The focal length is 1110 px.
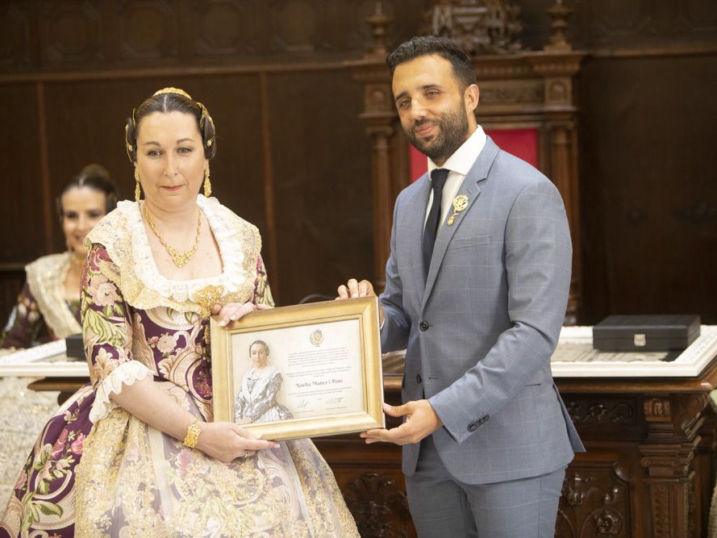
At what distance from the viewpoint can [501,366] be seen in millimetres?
2427

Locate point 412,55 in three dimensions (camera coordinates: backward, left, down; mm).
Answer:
(-2537, -124, -489)

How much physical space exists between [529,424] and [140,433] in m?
0.88

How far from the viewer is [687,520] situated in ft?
11.1

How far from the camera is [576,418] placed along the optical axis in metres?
3.40

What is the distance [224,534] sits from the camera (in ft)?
7.84

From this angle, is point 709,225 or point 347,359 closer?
point 347,359

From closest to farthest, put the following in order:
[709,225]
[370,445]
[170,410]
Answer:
[170,410] < [370,445] < [709,225]

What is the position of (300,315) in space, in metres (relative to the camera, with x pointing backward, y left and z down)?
(-2.49, 0.13, 0.11)

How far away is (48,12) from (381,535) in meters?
4.61

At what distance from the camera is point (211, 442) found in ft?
8.05

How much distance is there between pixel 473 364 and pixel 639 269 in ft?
13.5

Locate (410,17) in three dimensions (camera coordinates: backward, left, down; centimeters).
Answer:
(-652, -31, -148)

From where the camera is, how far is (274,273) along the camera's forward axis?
6958mm

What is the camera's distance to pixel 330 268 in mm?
6903

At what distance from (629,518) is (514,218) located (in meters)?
1.40

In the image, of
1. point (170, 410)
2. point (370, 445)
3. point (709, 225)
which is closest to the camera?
point (170, 410)

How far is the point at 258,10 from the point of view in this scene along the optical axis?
678cm

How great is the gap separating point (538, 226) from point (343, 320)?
48 cm

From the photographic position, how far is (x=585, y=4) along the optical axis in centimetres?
630

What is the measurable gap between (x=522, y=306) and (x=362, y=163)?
4.40 m

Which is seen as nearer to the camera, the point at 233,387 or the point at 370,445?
the point at 233,387

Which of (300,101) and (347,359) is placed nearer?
(347,359)
